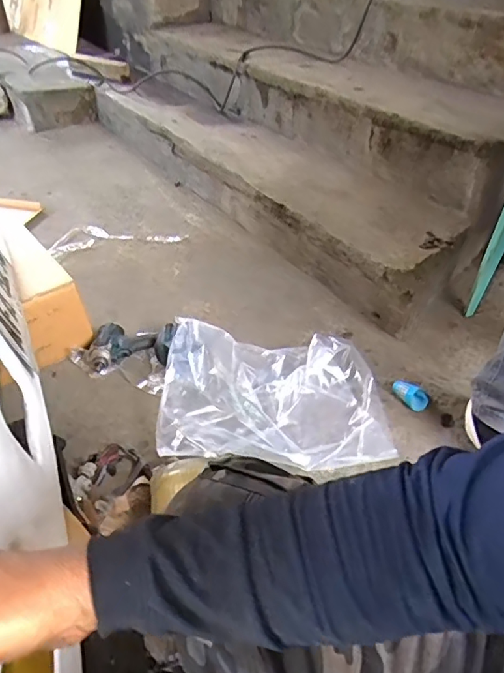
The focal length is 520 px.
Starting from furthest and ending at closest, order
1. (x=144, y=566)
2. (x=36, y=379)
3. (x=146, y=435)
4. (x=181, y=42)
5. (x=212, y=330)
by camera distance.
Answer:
(x=181, y=42) → (x=212, y=330) → (x=146, y=435) → (x=36, y=379) → (x=144, y=566)

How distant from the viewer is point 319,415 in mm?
1105

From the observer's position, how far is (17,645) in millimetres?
280

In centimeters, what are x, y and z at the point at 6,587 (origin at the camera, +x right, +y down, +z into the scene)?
(-13.8, 14.0, 28.9)

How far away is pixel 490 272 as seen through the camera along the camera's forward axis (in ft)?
4.100

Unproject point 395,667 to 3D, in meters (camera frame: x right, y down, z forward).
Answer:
(0.106, 0.244, 0.380)

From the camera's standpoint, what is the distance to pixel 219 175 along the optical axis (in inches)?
70.71

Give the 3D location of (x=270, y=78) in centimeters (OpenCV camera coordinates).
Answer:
(6.9, -95.8, 191.9)

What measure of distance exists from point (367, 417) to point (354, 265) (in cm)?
44.2

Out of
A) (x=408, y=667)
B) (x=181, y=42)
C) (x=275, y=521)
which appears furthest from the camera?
(x=181, y=42)

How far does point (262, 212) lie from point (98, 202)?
712mm

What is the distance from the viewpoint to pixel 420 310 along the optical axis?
1328mm

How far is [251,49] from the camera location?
209.2 centimetres

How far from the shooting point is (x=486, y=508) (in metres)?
0.295

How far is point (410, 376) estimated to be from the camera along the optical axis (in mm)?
1186

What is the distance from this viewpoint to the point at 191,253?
164.6 cm

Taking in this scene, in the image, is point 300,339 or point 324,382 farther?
point 300,339

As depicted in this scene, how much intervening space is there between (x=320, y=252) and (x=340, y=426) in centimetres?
55.4

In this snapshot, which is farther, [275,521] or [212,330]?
[212,330]

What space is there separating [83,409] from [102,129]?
1.878m

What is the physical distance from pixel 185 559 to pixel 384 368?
0.961 meters

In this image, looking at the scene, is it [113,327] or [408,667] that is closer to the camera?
[408,667]

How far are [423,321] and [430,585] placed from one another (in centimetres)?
106.2
